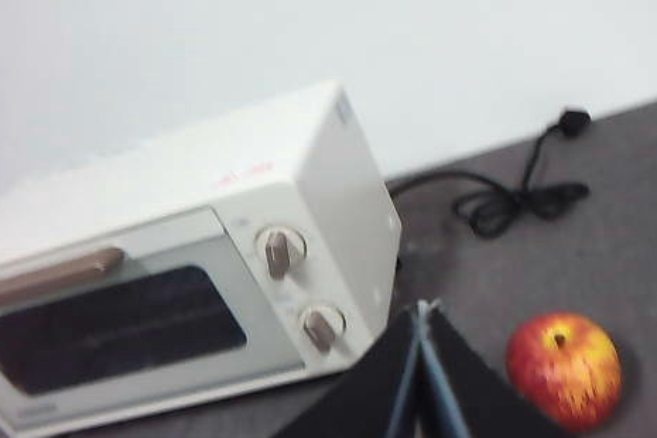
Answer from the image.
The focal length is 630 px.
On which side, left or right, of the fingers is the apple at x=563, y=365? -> Right
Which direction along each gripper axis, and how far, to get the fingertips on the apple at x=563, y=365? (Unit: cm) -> 9.0 cm right; 17.2 cm down; 22.6 cm forward
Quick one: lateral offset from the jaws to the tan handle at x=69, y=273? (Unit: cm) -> 24.5 cm left
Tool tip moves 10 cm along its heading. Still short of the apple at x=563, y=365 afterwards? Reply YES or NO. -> YES
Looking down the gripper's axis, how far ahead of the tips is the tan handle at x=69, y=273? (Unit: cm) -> ~28.4 cm
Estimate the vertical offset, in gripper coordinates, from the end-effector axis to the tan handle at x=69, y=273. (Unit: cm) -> 13.6 cm down
